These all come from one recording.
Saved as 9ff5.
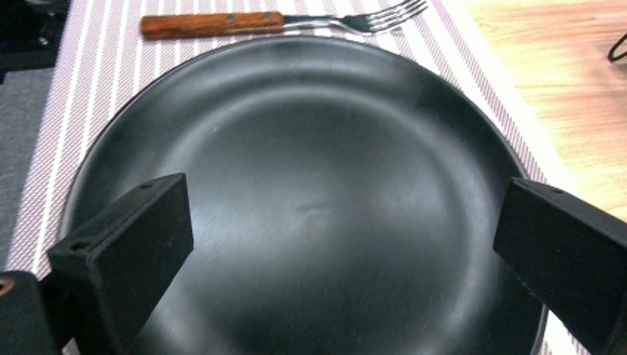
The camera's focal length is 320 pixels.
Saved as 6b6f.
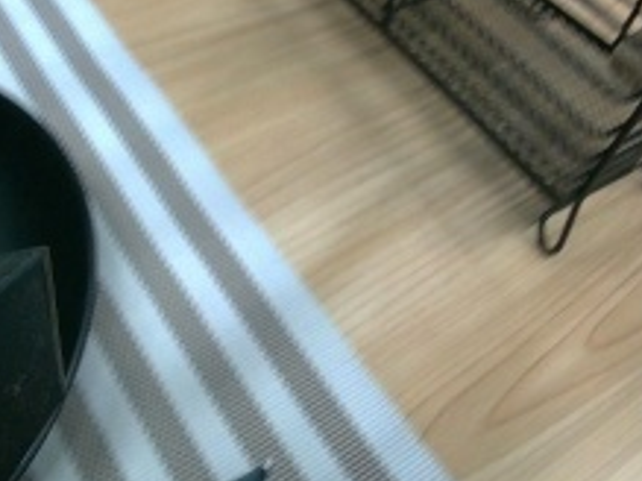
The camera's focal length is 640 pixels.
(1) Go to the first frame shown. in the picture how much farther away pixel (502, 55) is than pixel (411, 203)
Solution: About 65 mm.
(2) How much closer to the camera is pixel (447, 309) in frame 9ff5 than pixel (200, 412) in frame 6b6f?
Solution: 54 mm.
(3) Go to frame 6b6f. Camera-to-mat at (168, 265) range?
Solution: About 229 mm.
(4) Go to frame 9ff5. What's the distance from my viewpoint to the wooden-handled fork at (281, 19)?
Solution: About 228 mm.
